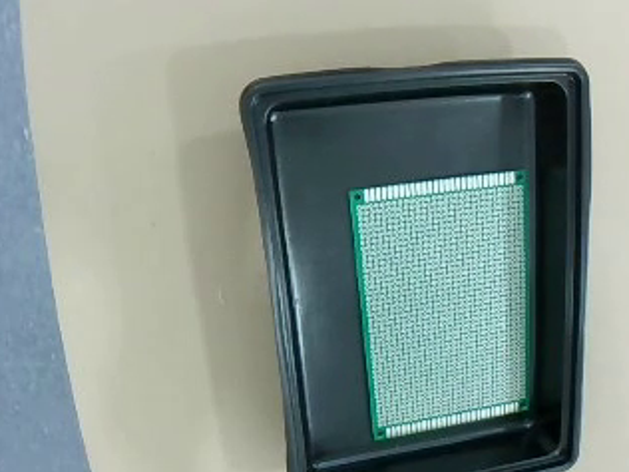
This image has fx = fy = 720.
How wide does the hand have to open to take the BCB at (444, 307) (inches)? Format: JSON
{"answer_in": 3.1}
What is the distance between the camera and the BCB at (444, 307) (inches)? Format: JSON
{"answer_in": 12.7}
